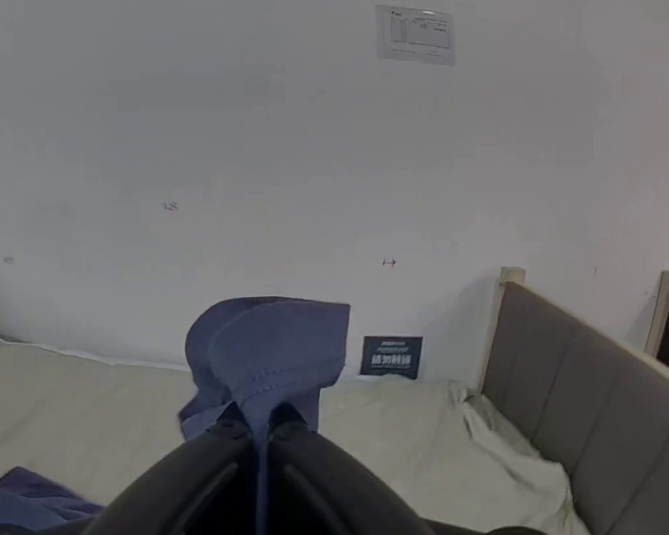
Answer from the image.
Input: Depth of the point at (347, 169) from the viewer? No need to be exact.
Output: 38 in.
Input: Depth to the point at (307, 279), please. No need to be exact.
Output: 40 in.
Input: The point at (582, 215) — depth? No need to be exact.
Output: 41 in.
